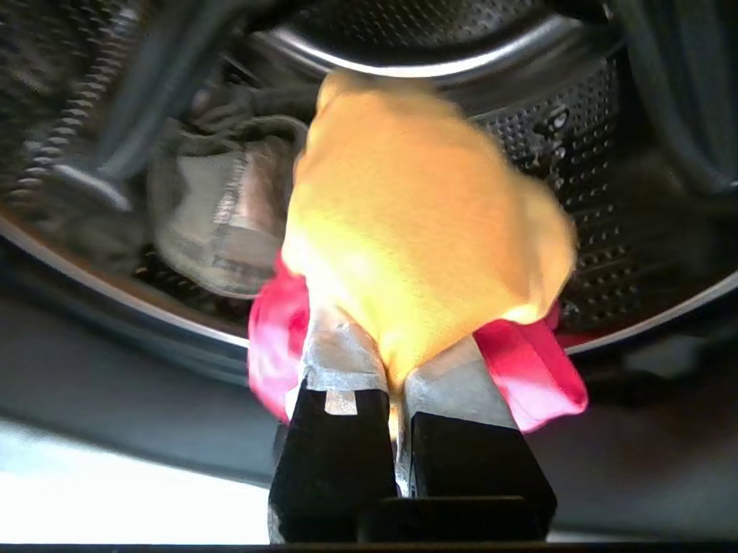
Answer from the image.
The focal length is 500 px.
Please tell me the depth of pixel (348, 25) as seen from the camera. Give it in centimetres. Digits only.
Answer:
54.4
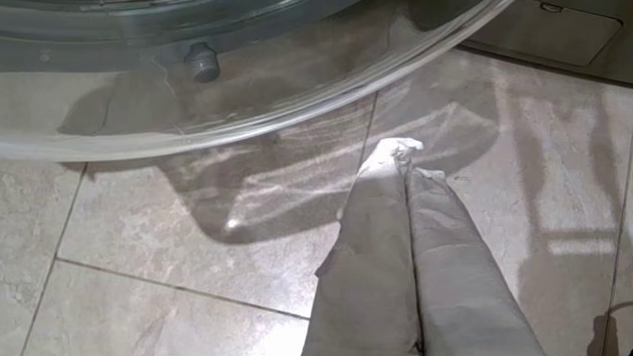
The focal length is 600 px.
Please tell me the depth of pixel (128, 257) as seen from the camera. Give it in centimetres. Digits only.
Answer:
73.3
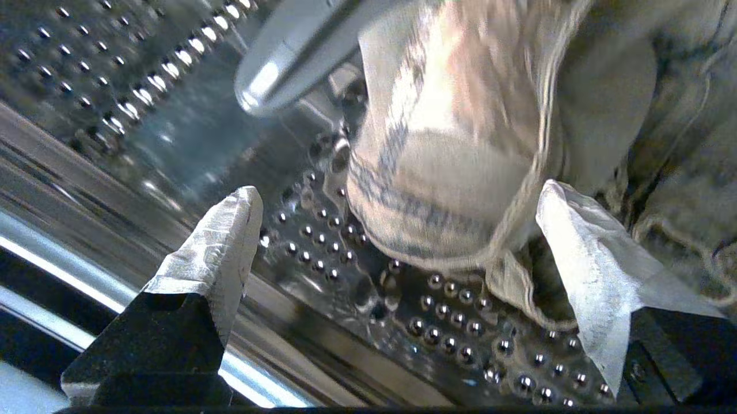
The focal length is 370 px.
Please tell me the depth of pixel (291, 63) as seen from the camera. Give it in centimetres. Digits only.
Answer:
24.1
